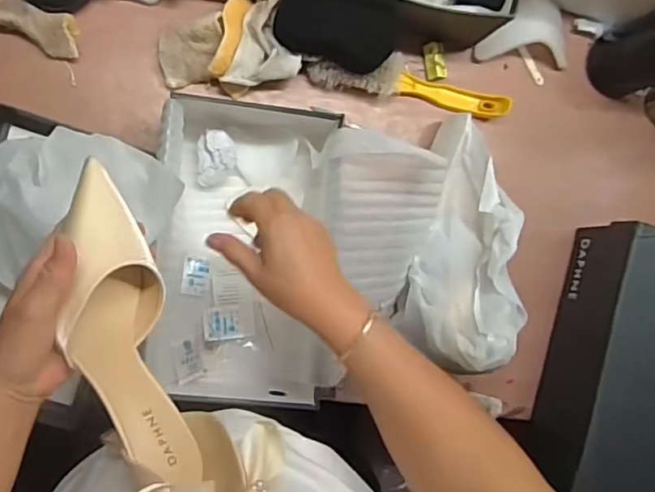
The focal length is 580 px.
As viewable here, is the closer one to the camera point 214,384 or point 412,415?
point 412,415

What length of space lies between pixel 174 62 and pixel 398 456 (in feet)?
1.508

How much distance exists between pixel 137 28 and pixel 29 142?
0.182 metres

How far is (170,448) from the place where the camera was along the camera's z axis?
0.380 m

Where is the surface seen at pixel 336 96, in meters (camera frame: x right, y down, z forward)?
(0.003, -0.175, 0.689)

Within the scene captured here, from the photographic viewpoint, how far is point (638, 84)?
2.446ft

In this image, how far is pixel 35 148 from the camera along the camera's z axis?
1.735 ft

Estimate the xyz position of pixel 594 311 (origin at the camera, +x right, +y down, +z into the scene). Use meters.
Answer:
(0.285, 0.072, 0.696)

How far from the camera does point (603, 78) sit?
77.7 cm

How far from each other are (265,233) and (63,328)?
0.563ft

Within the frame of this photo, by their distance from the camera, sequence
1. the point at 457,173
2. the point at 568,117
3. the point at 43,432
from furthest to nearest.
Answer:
the point at 568,117 > the point at 457,173 > the point at 43,432

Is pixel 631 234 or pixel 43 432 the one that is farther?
pixel 631 234

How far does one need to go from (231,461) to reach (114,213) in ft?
0.622

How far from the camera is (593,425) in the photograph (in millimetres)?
651

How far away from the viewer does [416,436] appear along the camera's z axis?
43.2cm

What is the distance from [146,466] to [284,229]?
201mm

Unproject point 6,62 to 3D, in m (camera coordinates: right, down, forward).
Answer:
(-0.348, -0.199, 0.579)

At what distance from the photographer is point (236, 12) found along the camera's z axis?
62.4 centimetres

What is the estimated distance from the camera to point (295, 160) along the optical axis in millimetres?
642

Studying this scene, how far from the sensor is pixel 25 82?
587mm

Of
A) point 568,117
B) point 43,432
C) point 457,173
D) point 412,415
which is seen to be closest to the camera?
point 412,415

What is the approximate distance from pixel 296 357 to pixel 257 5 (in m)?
0.385
